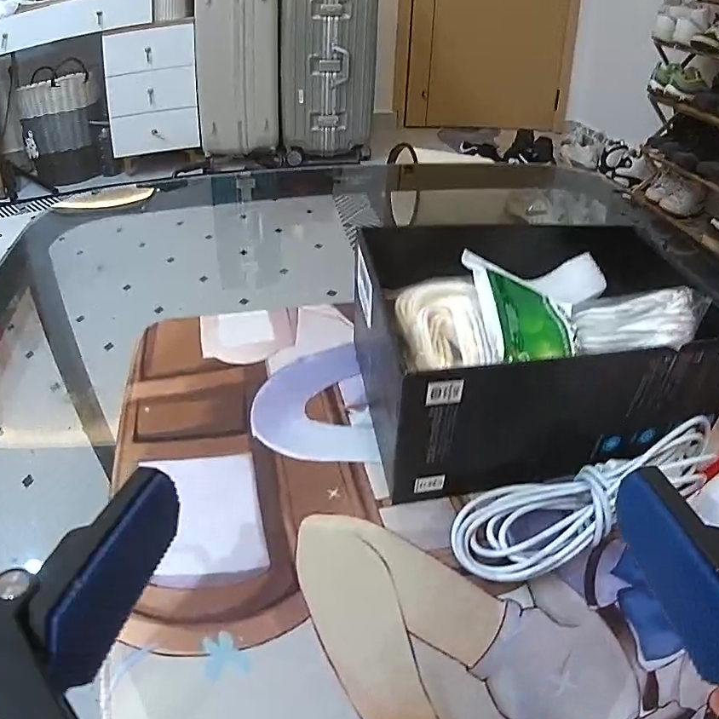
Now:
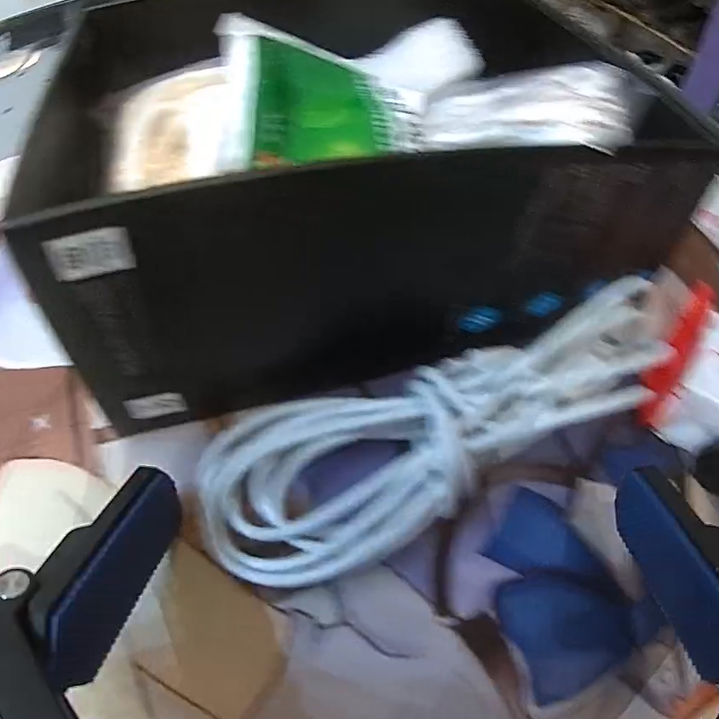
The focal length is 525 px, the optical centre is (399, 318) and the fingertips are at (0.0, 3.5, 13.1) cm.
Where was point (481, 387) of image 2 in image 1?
[616, 476]
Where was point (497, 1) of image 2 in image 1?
[615, 236]
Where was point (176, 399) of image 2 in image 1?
[442, 480]
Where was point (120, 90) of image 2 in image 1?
[394, 290]
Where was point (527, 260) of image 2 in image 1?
[639, 409]
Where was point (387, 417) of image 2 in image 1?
[564, 493]
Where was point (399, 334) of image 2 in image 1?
[567, 451]
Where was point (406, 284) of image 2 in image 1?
[578, 421]
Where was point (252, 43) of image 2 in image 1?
[487, 275]
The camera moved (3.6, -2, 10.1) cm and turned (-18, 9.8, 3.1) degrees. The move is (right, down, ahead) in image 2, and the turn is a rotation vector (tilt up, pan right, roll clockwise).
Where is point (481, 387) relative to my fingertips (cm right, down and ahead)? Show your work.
In image 1: (616, 476)
Lens distortion: too large to triangulate
Depth by eye ≈ 11.1 cm
Right of the camera = (x − centre x) × depth / focal length = (481 − 399) × 11.1 / 525 = 1.7 cm
Down from the camera = (y − centre y) × depth / focal length = (387 − 318) × 11.1 / 525 = 1.5 cm
From the fingertips = (right, down, depth) − fingertips = (1.7, 1.5, 11.1) − (0.0, 3.5, 13.1) = (1.7, -2.0, -2.0) cm
Would the fingertips close on that exact spot? no
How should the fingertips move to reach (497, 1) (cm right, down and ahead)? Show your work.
In image 1: (615, 236)
Lens distortion: too large to triangulate
Depth by eye ≈ 17.9 cm
Right of the camera ≈ 3.9 cm
Down from the camera ≈ -12.7 cm
From the fingertips = (right, down, depth) − fingertips = (3.9, -12.7, 17.9) − (0.0, 3.5, 13.1) = (3.9, -16.2, 4.8) cm
Would the fingertips close on that exact spot? no
